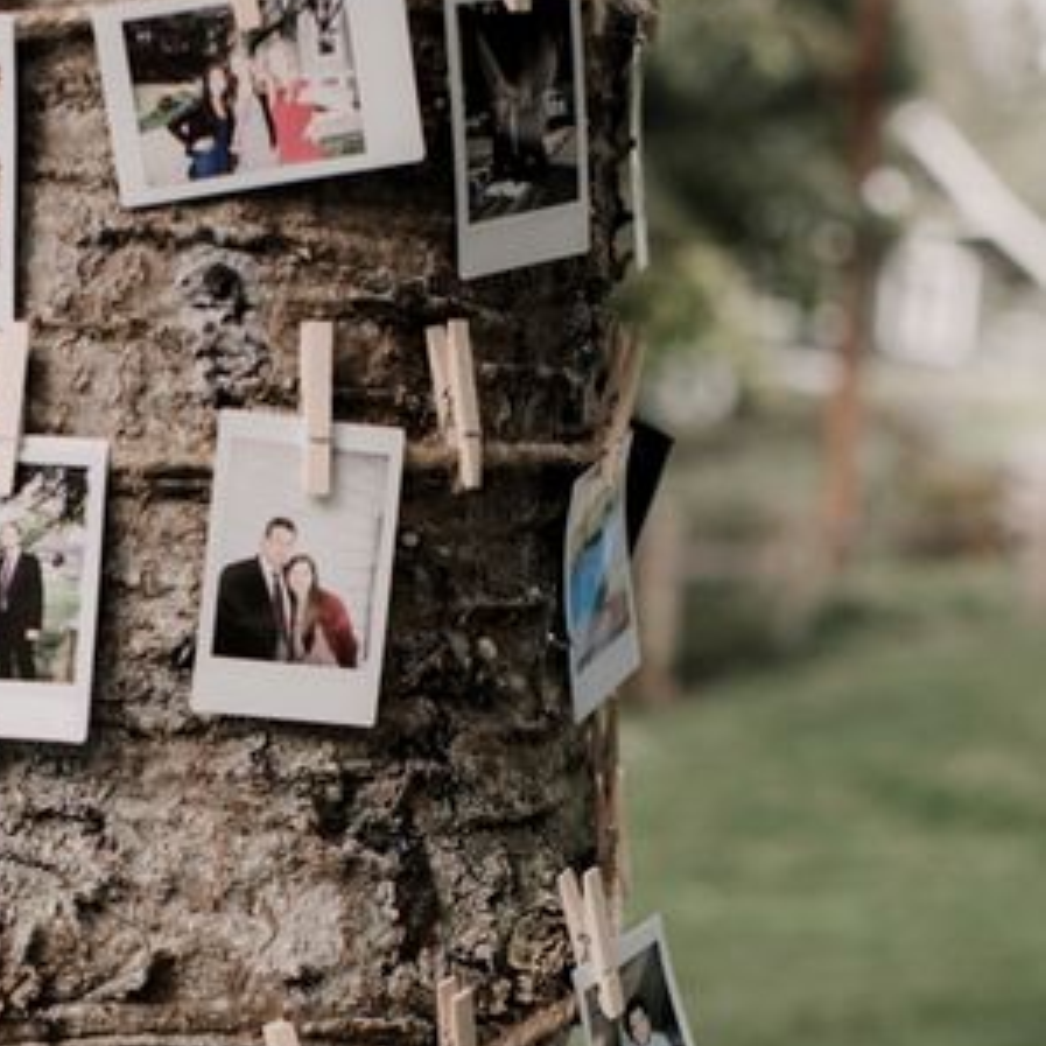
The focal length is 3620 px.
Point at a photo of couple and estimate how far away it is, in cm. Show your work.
Location: (260, 85)
Edges: (110, 110), (411, 61)
Size in the image = √((411 - 110)² + (110 - 61)²) = 305 px
Actual size ≈ 8.4 cm
Depth = focal length · actual size / size in the image = 3620 · 8.4 / 305 = 99.7 cm
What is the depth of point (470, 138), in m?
1.025
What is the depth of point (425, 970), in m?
1.057
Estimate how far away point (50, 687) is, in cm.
100.2
